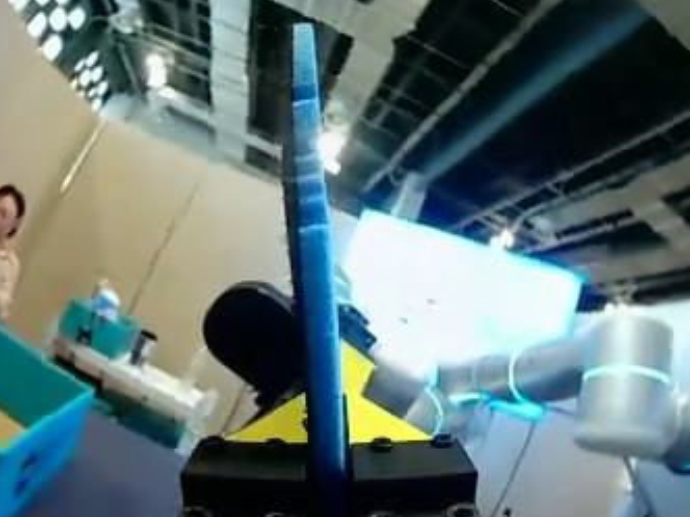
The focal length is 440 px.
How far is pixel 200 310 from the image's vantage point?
90.69 inches

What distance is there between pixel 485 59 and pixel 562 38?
2.848 ft

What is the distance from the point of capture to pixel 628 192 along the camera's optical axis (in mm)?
4515

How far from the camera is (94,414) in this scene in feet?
2.801

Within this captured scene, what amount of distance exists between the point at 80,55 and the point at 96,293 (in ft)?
16.654

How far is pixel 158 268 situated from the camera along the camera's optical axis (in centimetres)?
234.2

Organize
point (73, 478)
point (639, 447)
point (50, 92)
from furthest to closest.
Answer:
point (50, 92) > point (73, 478) > point (639, 447)

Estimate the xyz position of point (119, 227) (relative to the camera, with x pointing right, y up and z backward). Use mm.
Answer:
(-1345, 169, -2379)

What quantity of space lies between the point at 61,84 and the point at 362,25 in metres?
3.007

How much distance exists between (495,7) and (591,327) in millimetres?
3803

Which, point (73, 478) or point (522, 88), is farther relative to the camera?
point (522, 88)

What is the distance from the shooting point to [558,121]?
165.29 inches

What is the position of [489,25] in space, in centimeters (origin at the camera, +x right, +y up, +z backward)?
(137.4, 215.7, -354.9)

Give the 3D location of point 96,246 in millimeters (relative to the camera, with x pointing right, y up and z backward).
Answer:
(-1490, 54, -2345)

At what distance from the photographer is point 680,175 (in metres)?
3.818

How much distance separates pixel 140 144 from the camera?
8.208 ft

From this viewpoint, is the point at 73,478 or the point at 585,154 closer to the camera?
the point at 73,478

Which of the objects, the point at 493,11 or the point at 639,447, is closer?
the point at 639,447

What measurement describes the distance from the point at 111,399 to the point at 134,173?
4.663 ft

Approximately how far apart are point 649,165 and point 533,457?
3687 mm

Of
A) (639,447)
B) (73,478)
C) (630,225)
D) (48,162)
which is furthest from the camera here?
(630,225)

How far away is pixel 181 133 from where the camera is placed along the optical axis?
6.318 metres

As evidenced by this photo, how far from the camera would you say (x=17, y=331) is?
7.164ft
